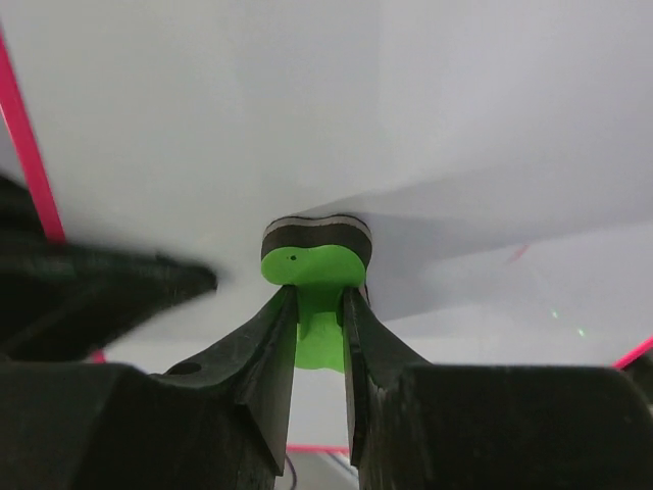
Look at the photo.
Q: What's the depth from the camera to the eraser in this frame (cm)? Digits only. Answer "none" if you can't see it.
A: 13.0
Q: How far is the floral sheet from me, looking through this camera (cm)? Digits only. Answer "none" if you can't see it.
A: none
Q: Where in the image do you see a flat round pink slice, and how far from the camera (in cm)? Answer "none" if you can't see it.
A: none
